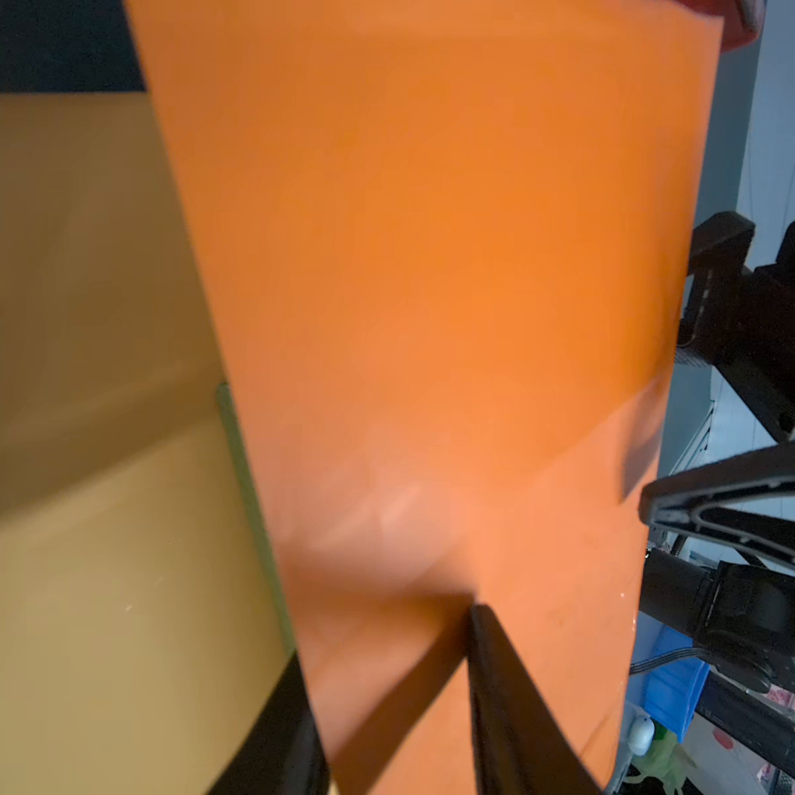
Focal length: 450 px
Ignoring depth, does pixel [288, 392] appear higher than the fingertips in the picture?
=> yes
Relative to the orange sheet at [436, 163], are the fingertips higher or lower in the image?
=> lower
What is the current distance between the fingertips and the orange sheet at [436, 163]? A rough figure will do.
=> 9 cm
